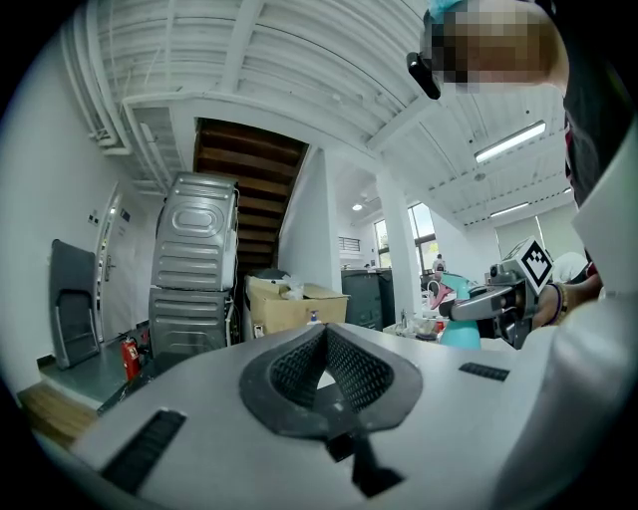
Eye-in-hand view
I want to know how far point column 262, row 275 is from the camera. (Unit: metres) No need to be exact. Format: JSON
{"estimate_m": 1.6}
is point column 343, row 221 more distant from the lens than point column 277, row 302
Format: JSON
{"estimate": true}
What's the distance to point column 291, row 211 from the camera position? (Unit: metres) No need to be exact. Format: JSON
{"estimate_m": 2.4}
